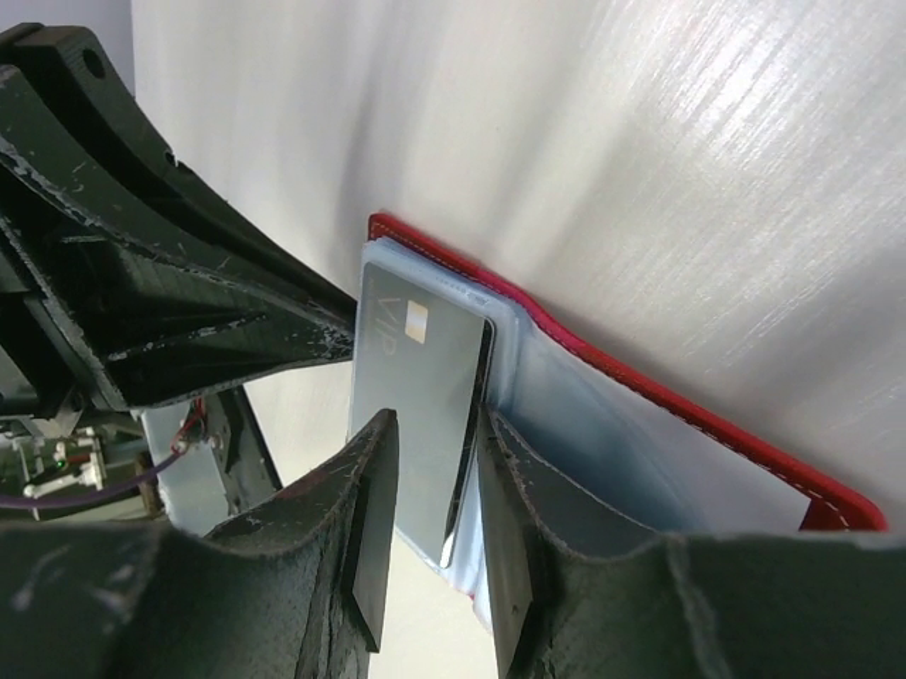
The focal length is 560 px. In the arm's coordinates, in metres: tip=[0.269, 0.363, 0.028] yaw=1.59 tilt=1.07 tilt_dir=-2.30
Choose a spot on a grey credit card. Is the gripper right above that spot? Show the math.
Grey credit card: at (422, 347)
Going straight down, the gripper lands at: (461, 413)
Offset right in the picture ~ -0.017 m
Offset up in the picture ~ 0.015 m
Picture right, in the arm's axes = (cos(yaw), sin(yaw)) = (cos(1.59), sin(1.59)) = (-0.019, 1.000)
Picture up, in the arm's axes = (-sin(yaw), cos(yaw)) = (-1.000, -0.019)
Move = offset right * picture right + offset up * picture up = -0.017 * (-0.019, 1.000) + 0.015 * (-1.000, -0.019) = (-0.015, -0.017) m
Target = tip + move = (0.269, 0.363) + (-0.015, -0.017) = (0.254, 0.346) m
Length of the move = sqrt((-0.015)**2 + (-0.017)**2) = 0.023 m
Lined up (within 0.02 m)? 0.023 >= 0.02, so no
